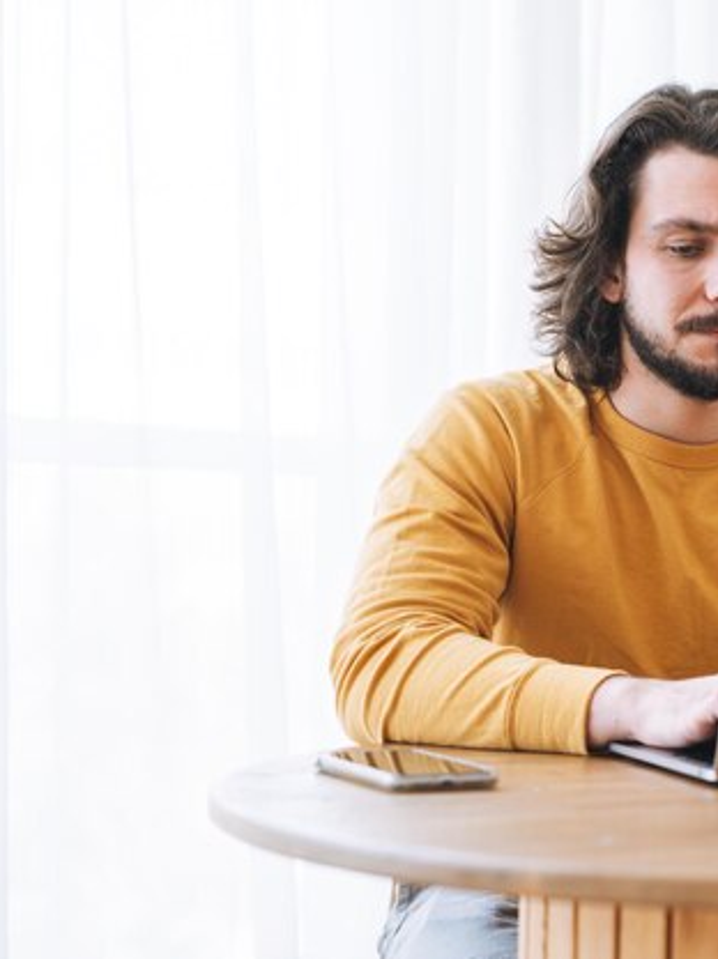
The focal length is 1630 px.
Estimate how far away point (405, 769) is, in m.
1.271
